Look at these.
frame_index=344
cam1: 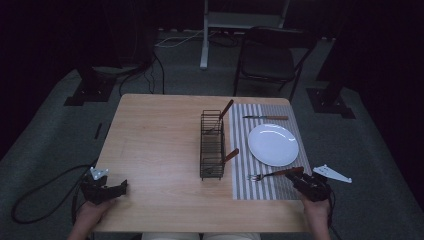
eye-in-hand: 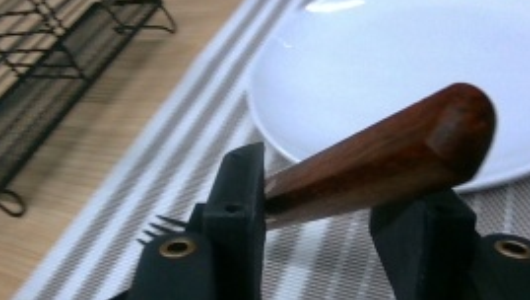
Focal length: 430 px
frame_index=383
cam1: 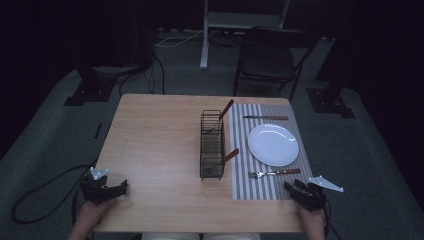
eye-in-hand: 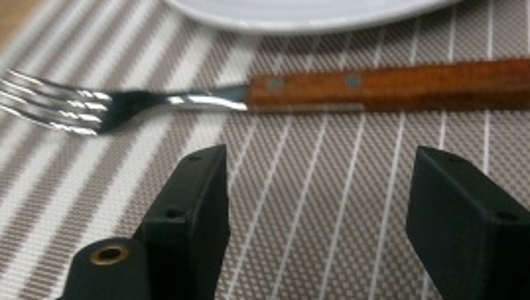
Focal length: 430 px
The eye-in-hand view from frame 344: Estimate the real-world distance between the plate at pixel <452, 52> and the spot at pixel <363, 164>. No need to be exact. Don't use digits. Twenty-two centimetres
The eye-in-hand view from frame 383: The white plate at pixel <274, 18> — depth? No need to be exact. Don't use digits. Sixteen centimetres
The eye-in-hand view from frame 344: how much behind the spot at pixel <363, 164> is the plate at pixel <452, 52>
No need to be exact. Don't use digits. Eighteen centimetres
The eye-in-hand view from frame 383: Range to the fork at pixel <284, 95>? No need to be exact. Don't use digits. Fifteen centimetres
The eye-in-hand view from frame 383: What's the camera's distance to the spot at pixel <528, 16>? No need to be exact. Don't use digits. Fifteen centimetres
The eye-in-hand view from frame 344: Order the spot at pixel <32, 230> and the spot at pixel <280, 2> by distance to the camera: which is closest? The spot at pixel <32, 230>
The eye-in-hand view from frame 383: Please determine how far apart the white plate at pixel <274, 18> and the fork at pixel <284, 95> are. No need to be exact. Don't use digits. Three centimetres
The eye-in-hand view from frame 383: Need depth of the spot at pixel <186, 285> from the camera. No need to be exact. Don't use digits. Seven centimetres
